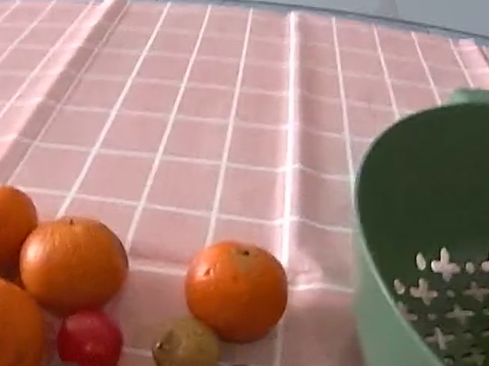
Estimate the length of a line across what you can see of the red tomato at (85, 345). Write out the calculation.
Actual size ≈ 2.6 cm
Opposite edges: (61, 358), (120, 328)
Size in pixels = √((120 - 61)² + (358 - 328)²) = 66 px
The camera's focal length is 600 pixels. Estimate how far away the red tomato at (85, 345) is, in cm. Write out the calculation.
Distance = focal length · actual size / size in pixels = 600 · 2.6 / 66 = 23.6 cm
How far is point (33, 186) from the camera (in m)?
0.328
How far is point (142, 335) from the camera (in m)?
0.253
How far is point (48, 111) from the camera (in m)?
0.387
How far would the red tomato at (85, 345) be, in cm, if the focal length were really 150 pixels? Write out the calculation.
Distance = focal length · actual size / size in pixels = 150 · 2.6 / 66 = 5.9 cm
